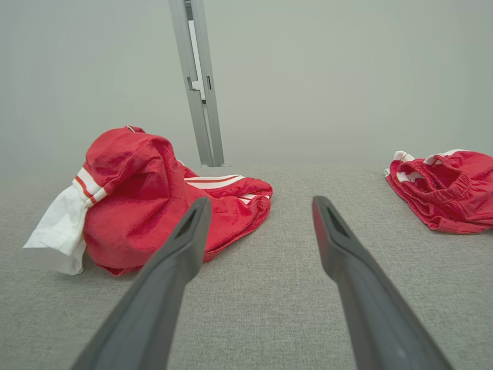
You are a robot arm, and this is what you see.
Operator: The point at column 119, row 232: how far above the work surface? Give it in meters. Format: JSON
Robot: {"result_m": 0.065}
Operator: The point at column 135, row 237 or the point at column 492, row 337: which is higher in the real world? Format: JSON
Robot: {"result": "point at column 135, row 237"}
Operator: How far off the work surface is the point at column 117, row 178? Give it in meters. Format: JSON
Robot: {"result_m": 0.105}
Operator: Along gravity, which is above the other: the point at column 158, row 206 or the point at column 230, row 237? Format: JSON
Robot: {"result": "point at column 158, row 206"}
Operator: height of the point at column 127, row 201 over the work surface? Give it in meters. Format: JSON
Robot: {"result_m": 0.083}
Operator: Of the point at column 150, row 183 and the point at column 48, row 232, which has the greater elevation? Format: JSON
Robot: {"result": "point at column 150, row 183"}
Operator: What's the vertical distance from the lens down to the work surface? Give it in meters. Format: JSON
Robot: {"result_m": 0.205}
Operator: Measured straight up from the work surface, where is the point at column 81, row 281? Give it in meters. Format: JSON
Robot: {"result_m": 0.000}
